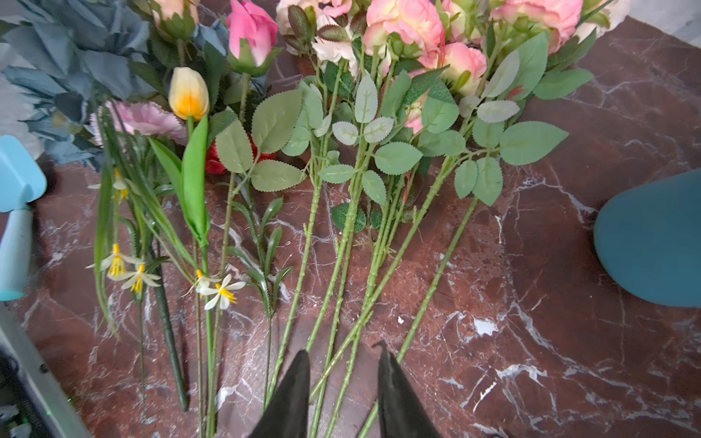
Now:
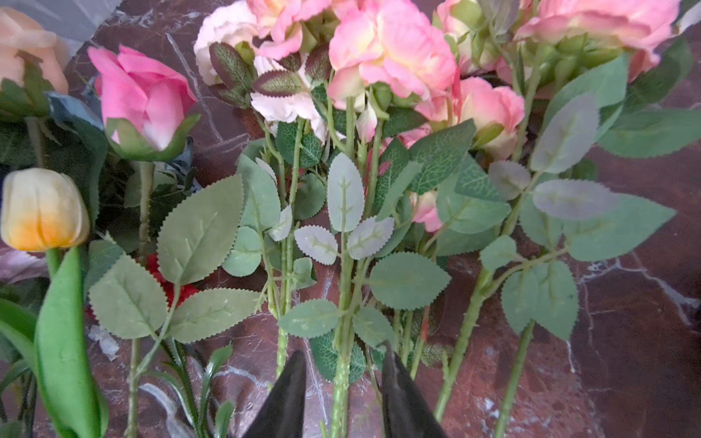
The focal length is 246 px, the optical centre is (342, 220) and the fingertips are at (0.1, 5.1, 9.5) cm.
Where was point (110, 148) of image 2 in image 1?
[226, 62]
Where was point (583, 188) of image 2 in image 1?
[505, 104]
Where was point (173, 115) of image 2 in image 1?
[267, 45]
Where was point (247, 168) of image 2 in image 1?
[304, 90]
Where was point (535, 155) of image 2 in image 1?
[485, 89]
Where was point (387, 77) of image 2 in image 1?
[399, 30]
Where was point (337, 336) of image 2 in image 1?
[352, 185]
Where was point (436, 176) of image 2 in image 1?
[420, 91]
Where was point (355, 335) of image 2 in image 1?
[362, 188]
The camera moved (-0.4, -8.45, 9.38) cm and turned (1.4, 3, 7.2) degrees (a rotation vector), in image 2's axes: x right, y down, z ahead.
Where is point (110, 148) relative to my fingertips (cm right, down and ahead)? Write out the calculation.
Same point in image 1: (226, 62)
Lens distortion: small
Corrected for the turn = (226, 62) rotated by (-1.4, -3, -7.2) degrees = (193, 83)
Shift in x = 193 − 110 = 83 px
Pixels from centre = 193 − 342 = -149 px
Depth = (focal length × move right − pixels from centre × move ahead) ÷ shift = (246 × (-0.4) − (-149) × 9.38) ÷ 83 = (-98.4 − (-1397.62)) ÷ 83 = 1299.22 ÷ 83 = 15.7 cm
Right of the camera ≈ -14.8 cm
Down from the camera ≈ -4.3 cm
From the fingertips = (right, down, depth) − fingertips = (-14.8, -4.3, 15.7) − (0.1, 5.1, 9.5) = (-14.9, -9.4, 6.2) cm
Would closing now pinch that exact spot? no
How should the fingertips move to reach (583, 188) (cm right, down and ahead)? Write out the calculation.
Same point in image 1: (505, 104)
Lens distortion: small
Corrected for the turn = (505, 104) rotated by (-1.4, -3, -7.2) degrees = (471, 97)
Shift in x = 471 − 583 = -112 px
Pixels from centre = 471 − 342 = 129 px
Depth = (focal length × move right − pixels from centre × move ahead) ÷ shift = (246 × (-0.4) − 129 × 9.38) ÷ (-112) = (-98.4 − 1210.02) ÷ (-112) = -1308.42 ÷ (-112) = 11.7 cm
Right of the camera = (x − centre x) × depth ÷ focal length = (583 − 342) × 11.7 ÷ 246 = 11.5 cm
Down from the camera = (y − centre y) × depth ÷ focal length = (188 − 220) × 11.7 ÷ 246 = -1.5 cm
From the fingertips = (right, down, depth) − fingertips = (11.5, -1.5, 11.7) − (0.1, 5.1, 9.5) = (11.4, -6.6, 2.2) cm
Would closing now pinch that exact spot? no
